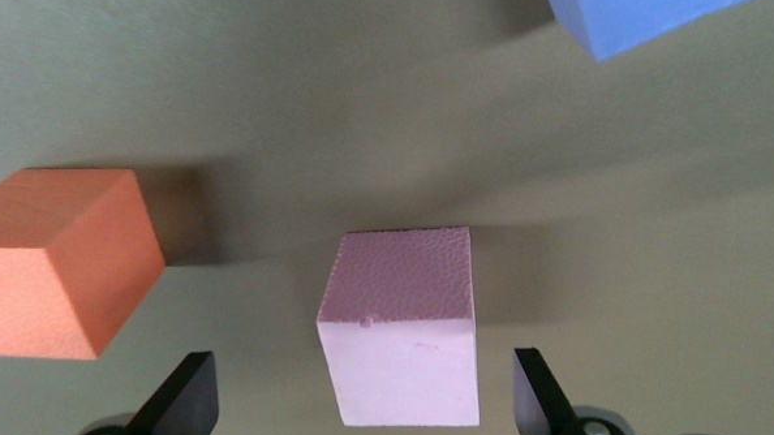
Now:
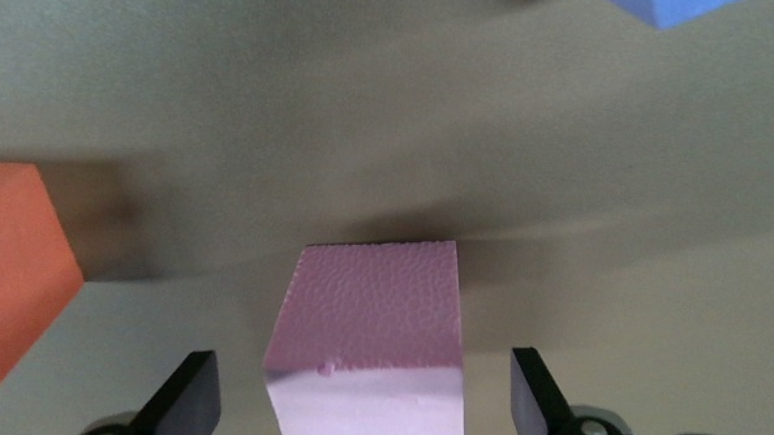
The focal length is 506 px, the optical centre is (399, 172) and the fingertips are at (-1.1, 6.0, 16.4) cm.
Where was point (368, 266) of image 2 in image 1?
[397, 247]
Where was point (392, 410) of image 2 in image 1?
[418, 356]
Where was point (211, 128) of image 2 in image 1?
[271, 138]
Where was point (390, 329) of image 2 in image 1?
[416, 293]
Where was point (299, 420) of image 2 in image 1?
[344, 367]
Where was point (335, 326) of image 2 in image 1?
[372, 292]
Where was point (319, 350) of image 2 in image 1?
[361, 310]
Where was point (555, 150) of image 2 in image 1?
[547, 150]
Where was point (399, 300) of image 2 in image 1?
[422, 272]
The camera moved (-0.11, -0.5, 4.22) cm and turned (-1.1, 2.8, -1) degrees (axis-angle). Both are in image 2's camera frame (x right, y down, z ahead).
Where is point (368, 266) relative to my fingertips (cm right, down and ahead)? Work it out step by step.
Match in image 1: (397, 247)
Lens distortion: small
With the camera's turn undone = (397, 247) rotated by (1.1, -2.8, 1) degrees = (371, 237)
Disparity in y = 237 - 266 = -29 px
Pixels from centre = 237 - 172 = 65 px
Depth = (focal length * move down - pixels from centre * move ahead) / disparity = (506 * (-0.5) - 65 * 4.22) / (-29) = (-253 - 274.3) / (-29) = -527.3 / (-29) = 18.2 cm
Right of the camera = (x - centre x) * depth / focal length = (368 - 399) * 18.2 / 506 = -1.1 cm
Down from the camera = (y - centre y) * depth / focal length = (266 - 172) * 18.2 / 506 = 3.4 cm
Offset = (right, down, depth) - fingertips = (-1.1, 3.4, 18.2) - (-1.1, 6.0, 16.4) = (0.0, -2.6, 1.8) cm
Between the fingers? no
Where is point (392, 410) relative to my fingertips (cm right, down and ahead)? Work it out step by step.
Match in image 1: (418, 356)
Lens distortion: small
With the camera's turn undone = (418, 356) rotated by (1.1, -2.8, 1) degrees = (390, 345)
Disparity in y = 345 - 410 = -65 px
Pixels from centre = 345 - 172 = 173 px
Depth = (focal length * move down - pixels from centre * move ahead) / disparity = (506 * (-0.5) - 173 * 4.22) / (-65) = (-253 - 730.06) / (-65) = -983.06 / (-65) = 15.1 cm
Right of the camera = (x - centre x) * depth / focal length = (392 - 399) * 15.1 / 506 = -0.2 cm
Down from the camera = (y - centre y) * depth / focal length = (410 - 172) * 15.1 / 506 = 7.1 cm
Offset = (right, down, depth) - fingertips = (-0.2, 7.1, 15.1) - (-1.1, 6.0, 16.4) = (0.9, 1.1, -1.3) cm
Between the fingers? maybe
